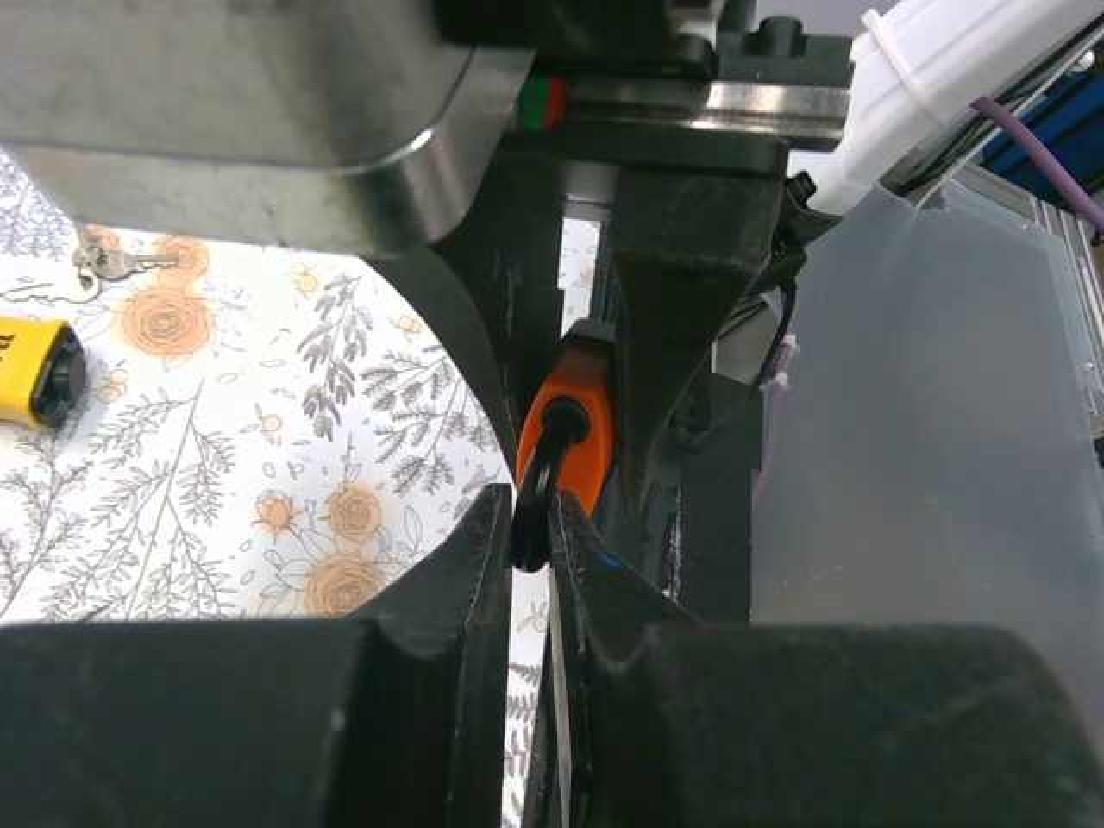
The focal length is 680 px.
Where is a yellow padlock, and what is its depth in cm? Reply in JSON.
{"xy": [43, 371], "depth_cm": 29.4}
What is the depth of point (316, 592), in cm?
32.9
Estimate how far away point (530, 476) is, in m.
0.136
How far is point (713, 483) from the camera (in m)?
0.441
